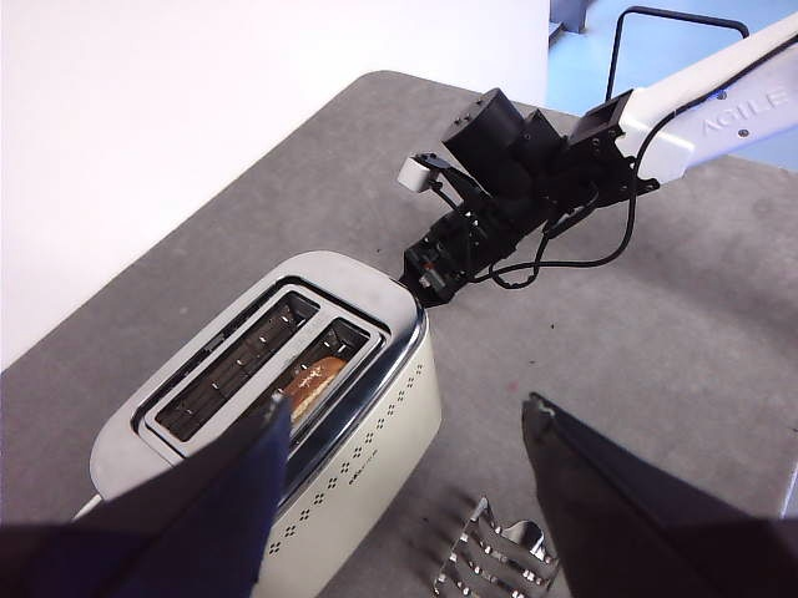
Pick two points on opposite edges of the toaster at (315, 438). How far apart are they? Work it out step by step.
Actual size ≈ 21.5 cm
Opposite edges: (185, 343), (393, 495)
Size in pixels = √((393 - 185)² + (495 - 343)²) = 258 px
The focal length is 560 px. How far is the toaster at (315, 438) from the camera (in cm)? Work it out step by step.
Distance from the camera = focal length · actual size / size in pixels = 560 · 21.5 / 258 = 46.7 cm
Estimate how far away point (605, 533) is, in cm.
9.1
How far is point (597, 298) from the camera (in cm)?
64.9
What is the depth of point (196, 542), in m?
0.084
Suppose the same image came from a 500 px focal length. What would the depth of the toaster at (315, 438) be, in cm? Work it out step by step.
Distance from the camera = focal length · actual size / size in pixels = 500 · 21.5 / 258 = 41.7 cm
